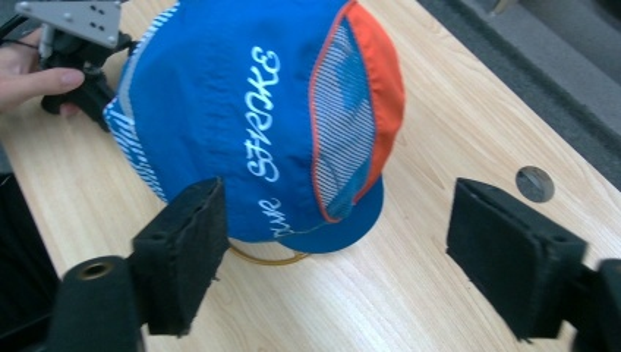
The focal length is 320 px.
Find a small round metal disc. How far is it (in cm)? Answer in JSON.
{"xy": [535, 182], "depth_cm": 40.4}
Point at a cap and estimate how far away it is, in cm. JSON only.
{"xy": [257, 116], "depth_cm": 13.9}
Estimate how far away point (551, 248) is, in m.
0.062
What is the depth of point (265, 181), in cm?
15.0
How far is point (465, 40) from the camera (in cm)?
127.6
